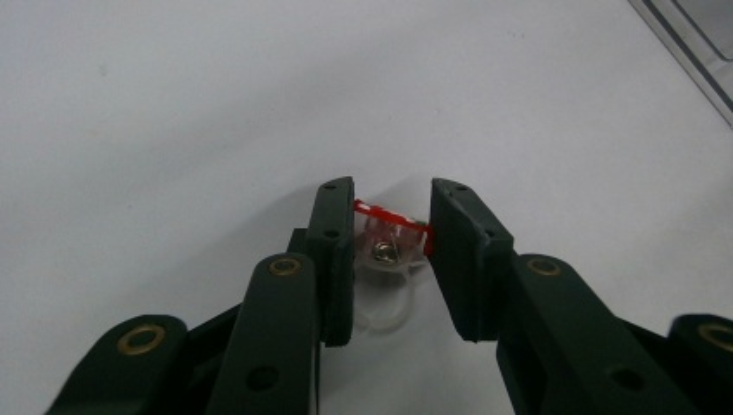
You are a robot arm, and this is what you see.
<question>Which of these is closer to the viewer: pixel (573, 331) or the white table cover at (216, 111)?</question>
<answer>Pixel (573, 331).</answer>
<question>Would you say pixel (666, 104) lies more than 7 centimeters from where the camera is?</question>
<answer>Yes.</answer>
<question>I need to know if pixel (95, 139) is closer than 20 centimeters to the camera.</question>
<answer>Yes.</answer>
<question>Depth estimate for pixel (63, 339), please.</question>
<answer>9.6 centimeters.</answer>
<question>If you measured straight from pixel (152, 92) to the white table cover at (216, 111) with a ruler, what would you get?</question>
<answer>2.0 centimeters.</answer>
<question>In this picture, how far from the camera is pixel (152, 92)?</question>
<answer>11.4 centimeters.</answer>
